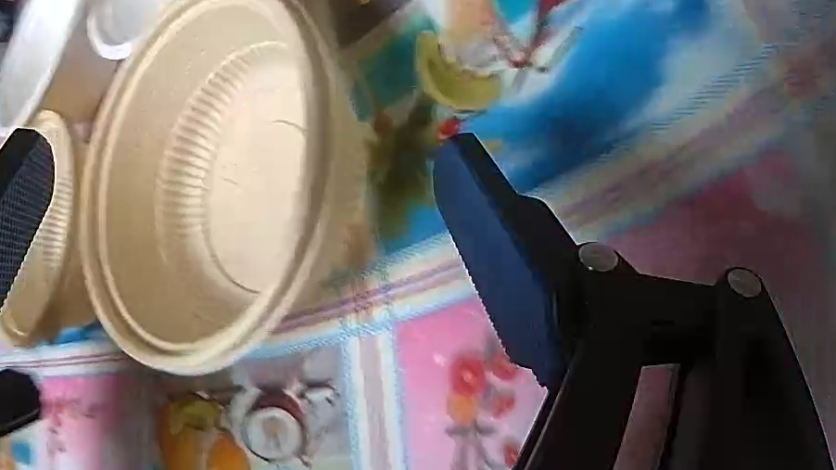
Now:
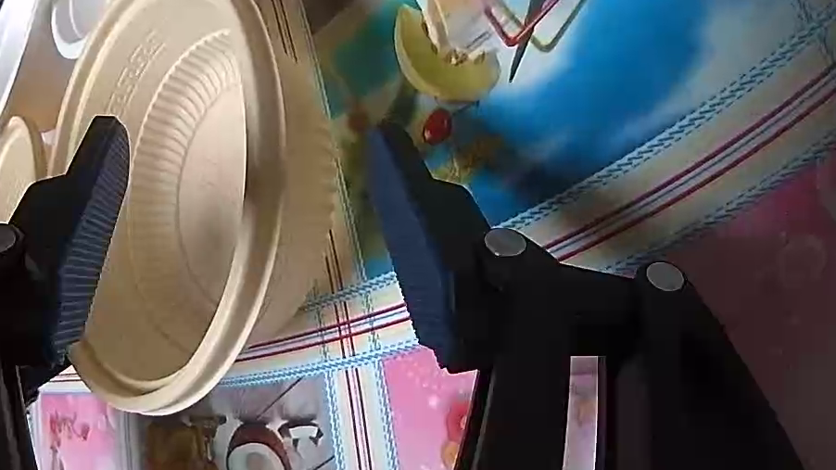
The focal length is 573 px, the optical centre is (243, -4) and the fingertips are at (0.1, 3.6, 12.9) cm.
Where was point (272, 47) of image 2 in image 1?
[324, 62]
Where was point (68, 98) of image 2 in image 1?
[113, 95]
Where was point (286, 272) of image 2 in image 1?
[324, 253]
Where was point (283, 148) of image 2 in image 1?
[329, 148]
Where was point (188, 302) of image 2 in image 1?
[214, 276]
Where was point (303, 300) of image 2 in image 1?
[326, 277]
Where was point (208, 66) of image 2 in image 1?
[243, 73]
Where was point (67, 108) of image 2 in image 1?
[112, 105]
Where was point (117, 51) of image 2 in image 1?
[163, 55]
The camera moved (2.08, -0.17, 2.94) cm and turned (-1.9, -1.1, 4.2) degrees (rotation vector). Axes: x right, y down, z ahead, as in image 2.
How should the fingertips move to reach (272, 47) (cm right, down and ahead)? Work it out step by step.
In image 1: (324, 62)
Lens distortion: small
Corrected for the turn = (324, 62) rotated by (1.9, 1.1, -4.2) degrees = (339, 36)
Shift in x = 339 - 272 = 67 px
Pixels from centre = 339 - 243 = 96 px
Depth = (focal length * move right - pixels from centre * move ahead) / shift = (573 * 2.08 - 96 * 2.94) / 67 = (1191.84 - 282.24) / 67 = 909.6 / 67 = 13.6 cm
Right of the camera = (x - centre x) * depth / focal length = (272 - 243) * 13.6 / 573 = 0.7 cm
Down from the camera = (y - centre y) * depth / focal length = (47 - (-4)) * 13.6 / 573 = 1.2 cm
From the fingertips = (right, down, depth) - fingertips = (0.7, 1.2, 13.6) - (0.1, 3.6, 12.9) = (0.6, -2.4, 0.7) cm
If I closed now, would that point be between the fingertips? no
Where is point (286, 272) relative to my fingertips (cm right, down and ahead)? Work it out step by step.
In image 1: (324, 253)
Lens distortion: noticeable, but triangulation still works here
Corrected for the turn = (324, 253) rotated by (1.9, 1.1, -4.2) degrees = (352, 224)
Shift in x = 352 - 286 = 66 px
Pixels from centre = 352 - 243 = 109 px
Depth = (focal length * move right - pixels from centre * move ahead) / shift = (573 * 2.08 - 109 * 2.94) / 66 = (1191.84 - 320.46) / 66 = 871.38 / 66 = 13.2 cm
Right of the camera ~ 1.1 cm
Down from the camera ~ 6.9 cm
From the fingertips = (right, down, depth) - fingertips = (1.1, 6.9, 13.2) - (0.1, 3.6, 12.9) = (1.0, 3.3, 0.3) cm
If I closed now, would that point be between the fingertips? no
